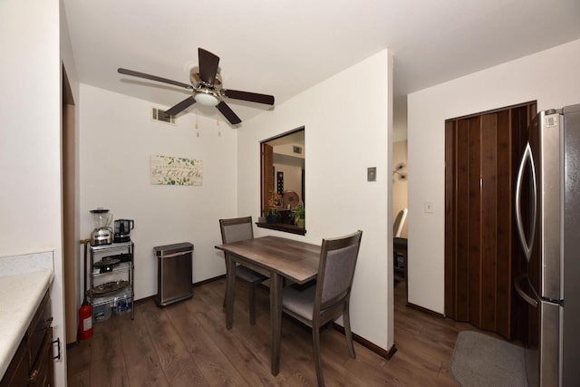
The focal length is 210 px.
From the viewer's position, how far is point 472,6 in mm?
1314

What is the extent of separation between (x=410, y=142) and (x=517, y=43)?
42.5 inches

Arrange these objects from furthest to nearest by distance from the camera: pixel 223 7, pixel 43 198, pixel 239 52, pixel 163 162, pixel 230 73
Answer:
pixel 163 162, pixel 230 73, pixel 239 52, pixel 223 7, pixel 43 198

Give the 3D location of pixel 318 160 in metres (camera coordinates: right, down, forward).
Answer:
(0.31, -0.35, 2.25)

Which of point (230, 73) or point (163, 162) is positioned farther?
point (163, 162)

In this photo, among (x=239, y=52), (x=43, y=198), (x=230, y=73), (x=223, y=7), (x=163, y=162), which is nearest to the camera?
(x=43, y=198)

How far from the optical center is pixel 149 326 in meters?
2.14

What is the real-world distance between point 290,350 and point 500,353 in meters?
1.76

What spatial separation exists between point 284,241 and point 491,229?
208 cm

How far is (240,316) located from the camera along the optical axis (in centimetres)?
231

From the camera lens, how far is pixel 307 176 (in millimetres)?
2379

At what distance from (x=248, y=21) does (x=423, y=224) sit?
2.55m

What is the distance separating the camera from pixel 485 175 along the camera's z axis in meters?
2.05

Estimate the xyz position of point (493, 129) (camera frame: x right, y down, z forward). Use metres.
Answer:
(1.94, -0.61, 1.99)

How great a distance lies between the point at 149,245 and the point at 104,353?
117cm

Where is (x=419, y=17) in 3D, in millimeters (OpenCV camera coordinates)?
(872, -1188, 1412)

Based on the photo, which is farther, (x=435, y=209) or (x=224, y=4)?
(x=435, y=209)

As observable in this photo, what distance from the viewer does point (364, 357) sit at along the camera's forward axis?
1.71m

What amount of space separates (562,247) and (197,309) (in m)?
3.05

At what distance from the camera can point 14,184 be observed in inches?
42.3

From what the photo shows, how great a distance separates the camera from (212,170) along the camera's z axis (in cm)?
327

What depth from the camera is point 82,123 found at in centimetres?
226

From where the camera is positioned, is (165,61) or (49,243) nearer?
(49,243)
